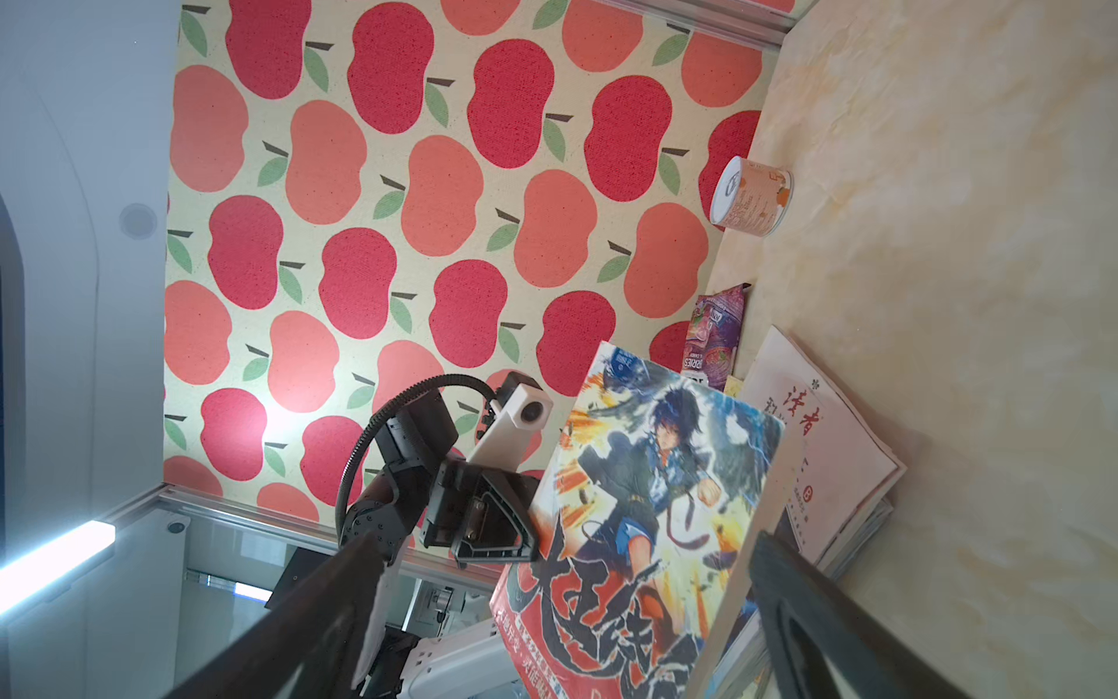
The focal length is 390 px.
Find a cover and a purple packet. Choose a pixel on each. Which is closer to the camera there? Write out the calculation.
Cover: pixel (646, 501), depth ≈ 21.0 cm
Purple packet: pixel (720, 309), depth ≈ 48.7 cm
Comparison: 21.0 < 48.7
Closer to the camera: cover
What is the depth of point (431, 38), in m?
0.63
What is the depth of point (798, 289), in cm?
37.7
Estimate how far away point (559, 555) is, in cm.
23.5
